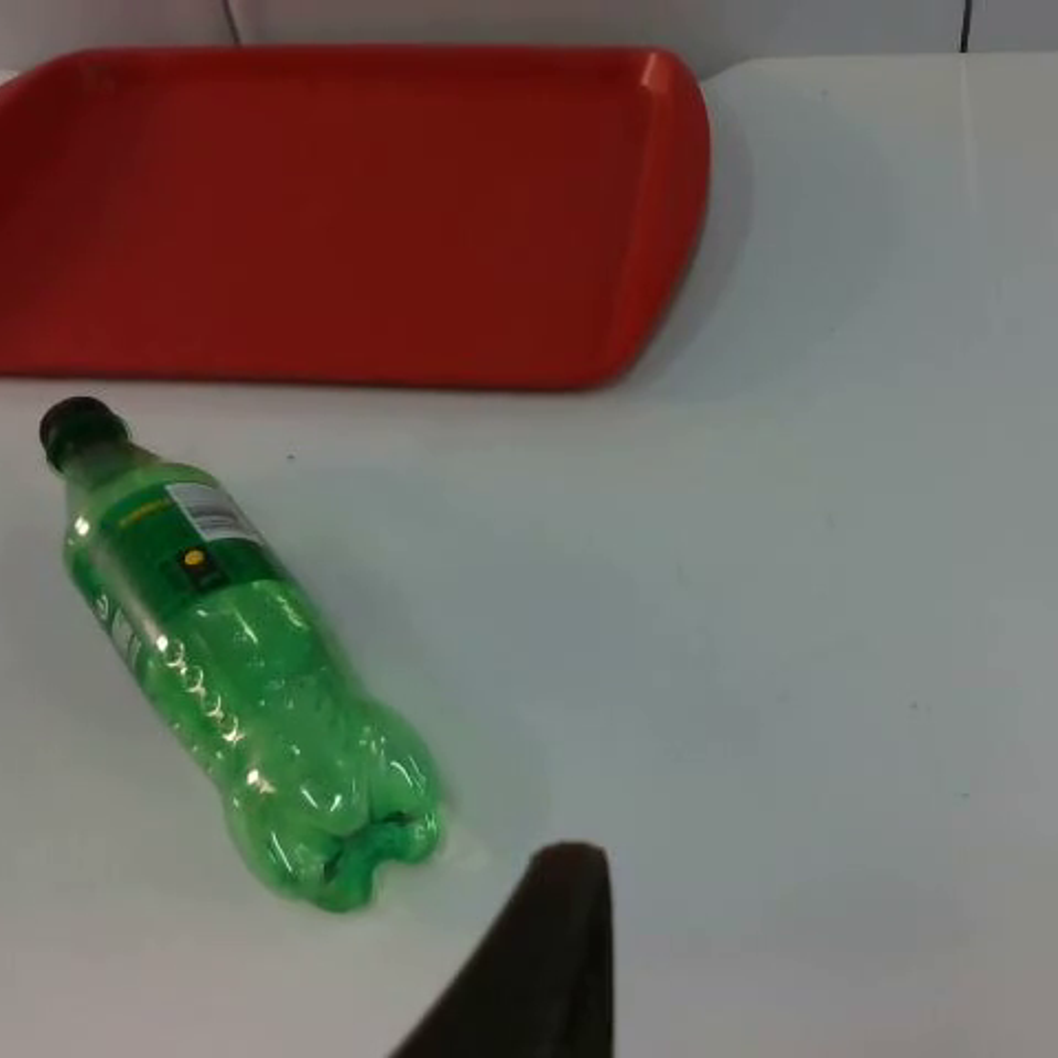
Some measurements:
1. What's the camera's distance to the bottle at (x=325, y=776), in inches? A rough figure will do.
About 16 in
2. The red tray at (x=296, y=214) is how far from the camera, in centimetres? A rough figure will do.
About 66 cm
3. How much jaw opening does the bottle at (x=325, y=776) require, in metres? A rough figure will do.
About 0.06 m
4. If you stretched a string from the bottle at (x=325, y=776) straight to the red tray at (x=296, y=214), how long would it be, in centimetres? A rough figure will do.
About 36 cm
